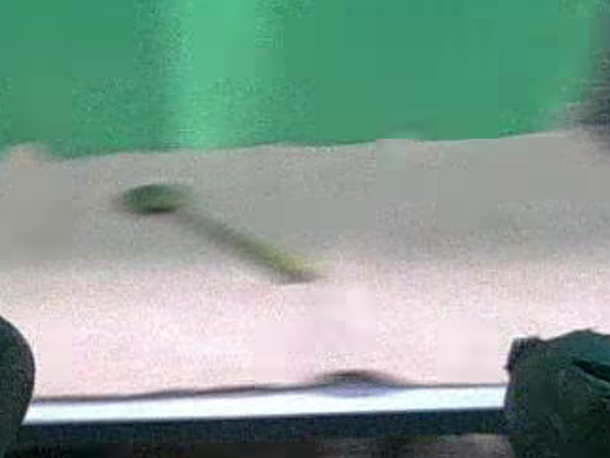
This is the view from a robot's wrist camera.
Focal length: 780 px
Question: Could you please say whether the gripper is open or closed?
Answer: It is open.

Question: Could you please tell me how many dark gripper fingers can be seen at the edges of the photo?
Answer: Two

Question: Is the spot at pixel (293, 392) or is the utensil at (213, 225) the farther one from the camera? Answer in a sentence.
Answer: Of the spot at pixel (293, 392) and the utensil at (213, 225), the more distant from the viewpoint is the utensil at (213, 225).

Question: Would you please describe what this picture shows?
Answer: A blurry view of a green, spoon-like object with a long, thin handle lying on a pale surface, with a green area behind it and dark gripper fingers at the lower corners.

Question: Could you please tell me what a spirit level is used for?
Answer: A spirit level is used to check whether a surface is perfectly horizontal or vertical.

